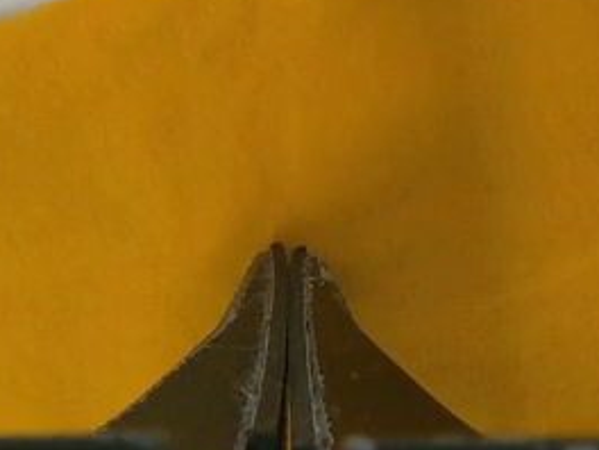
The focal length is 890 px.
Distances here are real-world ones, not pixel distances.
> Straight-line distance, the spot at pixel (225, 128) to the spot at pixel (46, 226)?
1.5 in
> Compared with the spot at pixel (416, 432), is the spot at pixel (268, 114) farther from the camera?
Yes
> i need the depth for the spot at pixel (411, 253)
5.8 in
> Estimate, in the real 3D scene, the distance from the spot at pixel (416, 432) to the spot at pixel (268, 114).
3.2 in
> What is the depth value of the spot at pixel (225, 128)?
6.0 in
